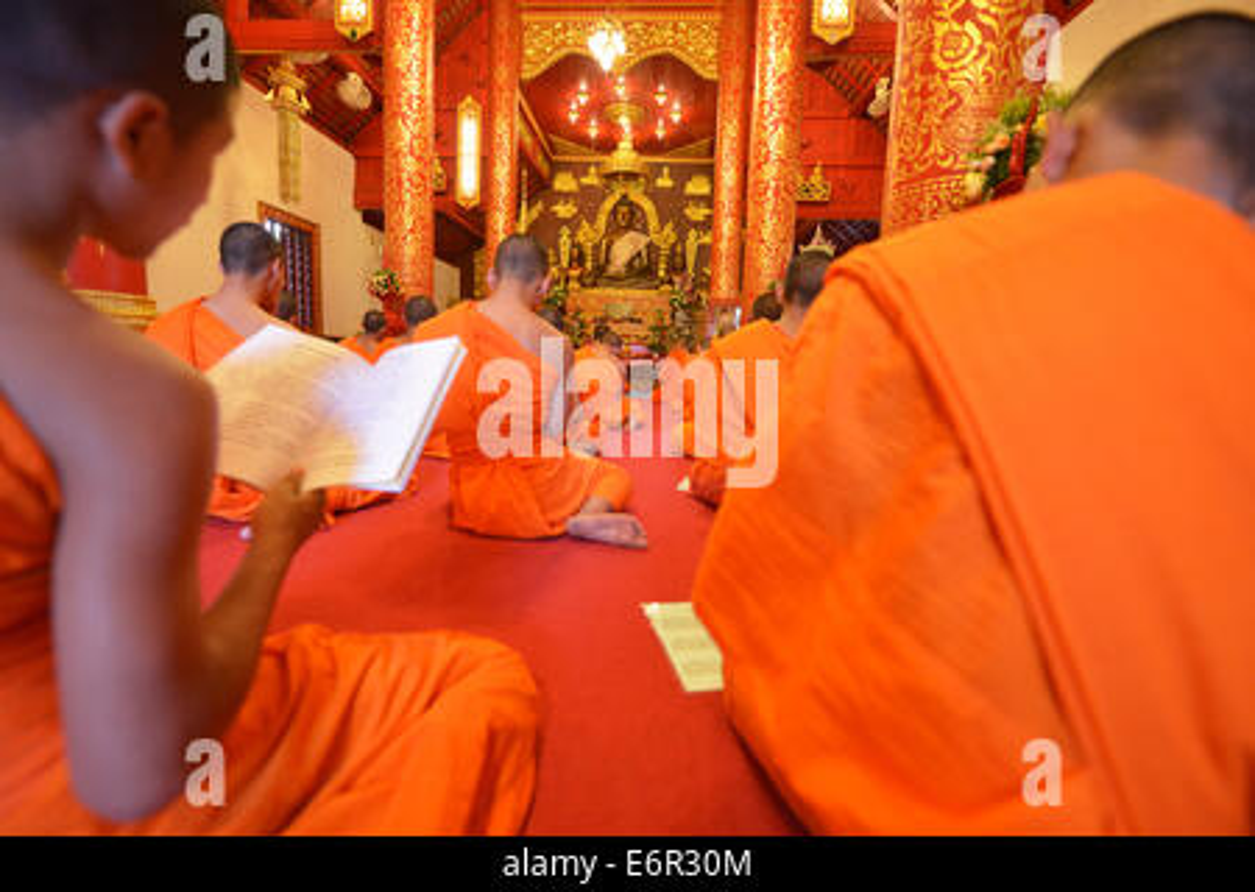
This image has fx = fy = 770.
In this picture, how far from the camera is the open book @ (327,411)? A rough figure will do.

~79 cm

